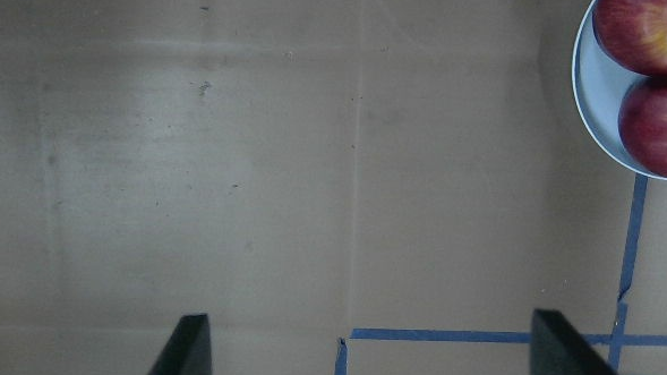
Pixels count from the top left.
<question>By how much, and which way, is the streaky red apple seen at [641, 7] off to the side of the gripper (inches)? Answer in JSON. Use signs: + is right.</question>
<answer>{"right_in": 7.2}</answer>
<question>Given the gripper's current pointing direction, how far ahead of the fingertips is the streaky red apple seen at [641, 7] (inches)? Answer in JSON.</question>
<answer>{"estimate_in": 7.2}</answer>
